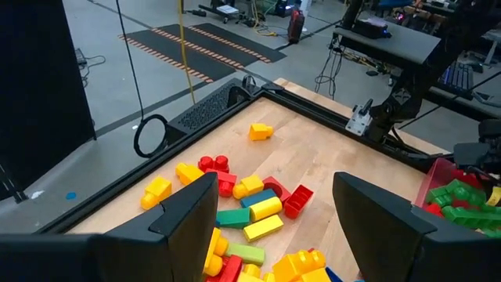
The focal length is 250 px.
Q: If the image is revealed gradually from the bottom up, which of the green block at x=251, y=254 or the red block at x=294, y=204 appears first?
A: the green block
Q: Treated as a south-up map, would the green block at x=251, y=254 lie to the north of the red block at x=294, y=204?
A: yes
